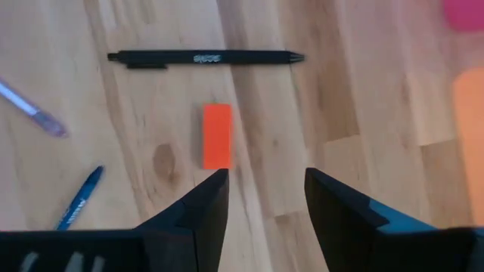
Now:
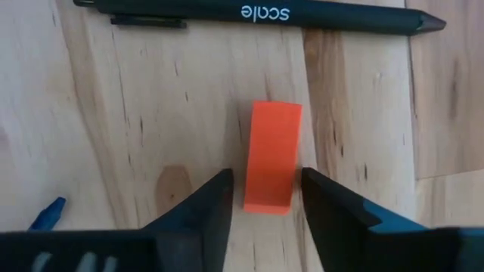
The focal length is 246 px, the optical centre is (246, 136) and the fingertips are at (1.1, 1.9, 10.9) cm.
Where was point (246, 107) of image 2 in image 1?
[201, 107]
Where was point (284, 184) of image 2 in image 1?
[224, 149]
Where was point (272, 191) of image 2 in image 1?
[219, 156]
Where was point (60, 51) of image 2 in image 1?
[99, 83]
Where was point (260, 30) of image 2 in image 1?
[206, 67]
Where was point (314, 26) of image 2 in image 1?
[236, 62]
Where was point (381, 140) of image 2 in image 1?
[282, 124]
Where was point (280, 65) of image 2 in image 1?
[219, 84]
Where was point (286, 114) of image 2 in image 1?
[222, 110]
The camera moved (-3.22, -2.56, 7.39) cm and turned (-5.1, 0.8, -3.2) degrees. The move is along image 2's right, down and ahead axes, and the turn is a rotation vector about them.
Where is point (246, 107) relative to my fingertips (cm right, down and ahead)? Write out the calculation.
Match in image 1: (201, 107)
Lens distortion: small
Corrected for the turn = (201, 107) rotated by (5.1, -0.8, 3.2) degrees = (199, 82)
Shift in x = 199 - 246 = -47 px
Pixels from centre = 199 - 246 = -47 px
Depth = (focal length · move right - pixels from centre · move ahead) / shift = (246 · (-3.22) - (-47) · 7.39) / (-47) = (-792.12 - (-347.33)) / (-47) = -444.79 / (-47) = 9.5 cm
Right of the camera = (x - centre x) · depth / focal length = (246 - 246) · 9.5 / 246 = 0.0 cm
Down from the camera = (y - centre y) · depth / focal length = (107 - 136) · 9.5 / 246 = -1.1 cm
Offset = (right, down, depth) - fingertips = (0.0, -1.1, 9.5) - (1.1, 1.9, 10.9) = (-1.1, -3.0, -1.4) cm
Would closing now pinch that exact spot? no
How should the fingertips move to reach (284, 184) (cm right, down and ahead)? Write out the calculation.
Match in image 1: (224, 149)
Lens distortion: small
Corrected for the turn = (224, 149) rotated by (5.1, -0.8, 3.2) degrees = (220, 126)
Shift in x = 220 - 284 = -64 px
Pixels from centre = 220 - 246 = -26 px
Depth = (focal length · move right - pixels from centre · move ahead) / shift = (246 · (-3.22) - (-26) · 7.39) / (-64) = (-792.12 - (-192.14)) / (-64) = -599.98 / (-64) = 9.4 cm
Right of the camera = (x - centre x) · depth / focal length = (284 - 246) · 9.4 / 246 = 1.5 cm
Down from the camera = (y - centre y) · depth / focal length = (184 - 136) · 9.4 / 246 = 1.8 cm
Offset = (right, down, depth) - fingertips = (1.5, 1.8, 9.4) - (1.1, 1.9, 10.9) = (0.4, -0.1, -1.5) cm
Would closing now pinch that exact spot? yes
